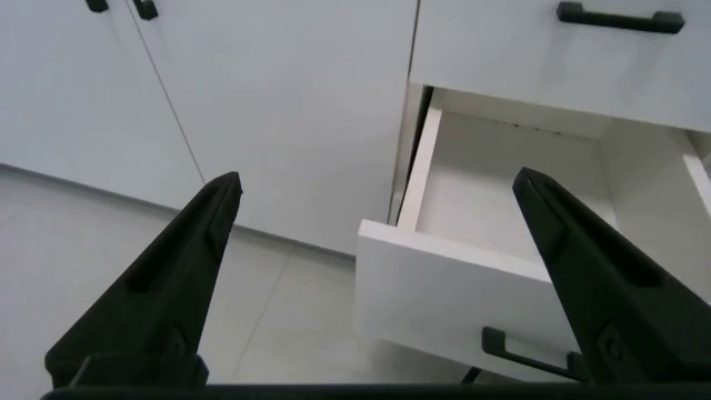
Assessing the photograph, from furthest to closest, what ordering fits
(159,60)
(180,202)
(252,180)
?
(180,202) > (252,180) > (159,60)

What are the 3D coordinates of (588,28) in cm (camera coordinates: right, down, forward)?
(23.2, -17.3, 35.0)

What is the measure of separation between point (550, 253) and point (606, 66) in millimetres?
367

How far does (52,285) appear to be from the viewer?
834 mm

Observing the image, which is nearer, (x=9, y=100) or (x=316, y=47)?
(x=316, y=47)

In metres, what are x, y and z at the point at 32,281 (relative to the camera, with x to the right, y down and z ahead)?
(-0.757, 0.184, 0.841)

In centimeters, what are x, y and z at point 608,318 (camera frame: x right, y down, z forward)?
(6.0, 2.7, 8.3)

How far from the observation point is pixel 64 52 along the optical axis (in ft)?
1.88

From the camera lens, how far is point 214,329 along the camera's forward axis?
2.531ft

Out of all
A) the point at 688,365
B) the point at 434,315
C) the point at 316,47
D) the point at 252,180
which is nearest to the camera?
the point at 688,365

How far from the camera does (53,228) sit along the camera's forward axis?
92.7cm

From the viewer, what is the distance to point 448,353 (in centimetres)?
43.3

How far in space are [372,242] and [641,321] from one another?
9.42 inches

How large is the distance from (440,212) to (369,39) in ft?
0.85

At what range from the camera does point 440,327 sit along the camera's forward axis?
0.39 meters

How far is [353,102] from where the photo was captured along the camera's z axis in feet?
1.59

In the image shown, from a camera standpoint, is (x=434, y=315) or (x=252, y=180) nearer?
(x=434, y=315)

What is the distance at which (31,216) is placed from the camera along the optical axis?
95.0 cm

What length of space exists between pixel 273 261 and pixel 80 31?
561mm

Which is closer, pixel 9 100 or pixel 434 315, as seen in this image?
pixel 434 315

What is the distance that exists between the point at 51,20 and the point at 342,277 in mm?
689

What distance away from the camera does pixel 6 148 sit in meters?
0.85

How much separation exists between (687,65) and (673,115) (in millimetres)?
56
